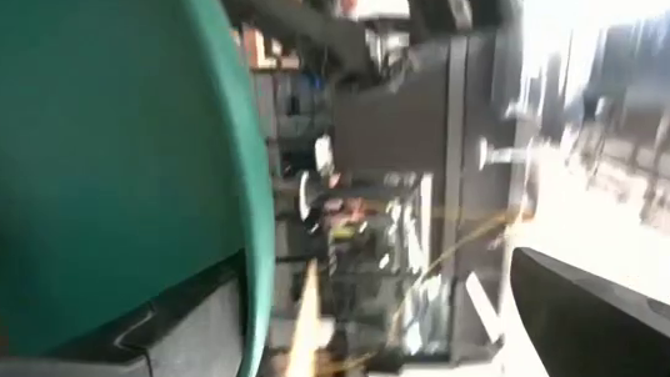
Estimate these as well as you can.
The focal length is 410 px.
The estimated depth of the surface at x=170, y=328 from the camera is 7cm.
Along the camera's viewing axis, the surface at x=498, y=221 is 371cm out.
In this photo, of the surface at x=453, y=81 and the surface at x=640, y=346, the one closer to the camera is the surface at x=640, y=346.
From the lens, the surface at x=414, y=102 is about 361cm away.
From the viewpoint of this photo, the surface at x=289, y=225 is 392cm away.
